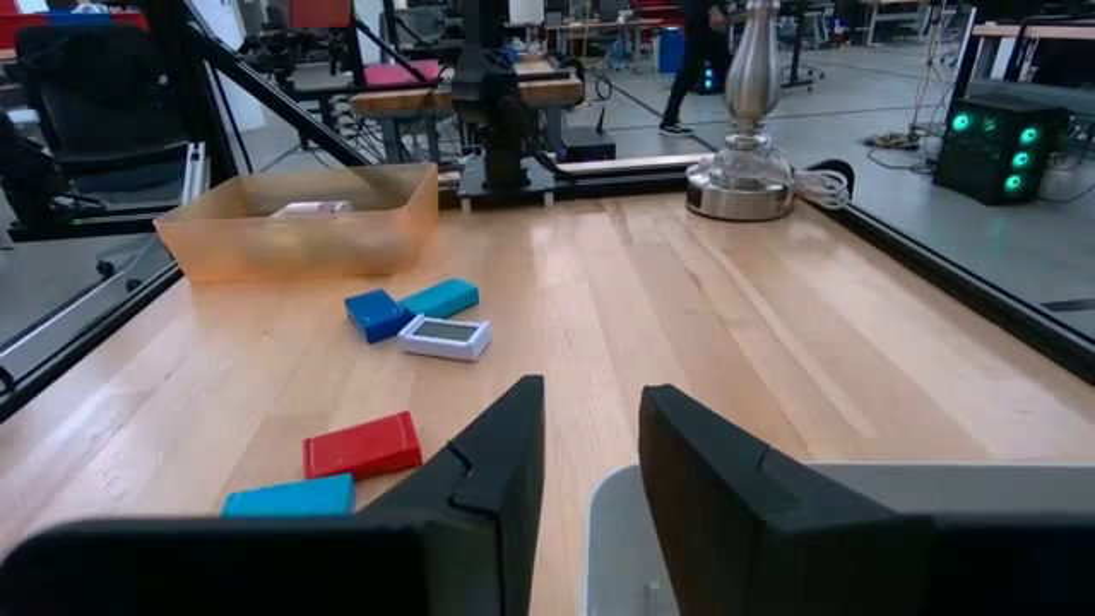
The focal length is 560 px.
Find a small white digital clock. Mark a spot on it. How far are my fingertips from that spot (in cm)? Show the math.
Where the fingertips would meet: at (599, 398), depth ≈ 10.9 cm
Small white digital clock: at (432, 336), depth ≈ 42.1 cm
Ahead = object depth − fingertip depth = 42.1 − 10.9 = 31.2 cm
Right of the fingertips ≈ -9.6 cm
Down from the fingertips ≈ 0.6 cm
Straight-line distance = √(ahead² + right² + down²) = √(31.2² + (-9.6)² + 0.6²) = 32.6 cm
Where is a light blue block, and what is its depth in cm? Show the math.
Position in the image: (317, 497)
Opposite edges: (224, 507), (353, 493)
Apparent size = √((353 − 224)² + (507 − 493)²) = 130 px
Actual size ≈ 6.4 cm
Depth = focal length × actual size ÷ apparent size = 560 × 6.4 ÷ 130 = 27.6 cm
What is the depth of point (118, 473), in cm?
32.5
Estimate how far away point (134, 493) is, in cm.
30.9
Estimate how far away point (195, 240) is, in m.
0.54
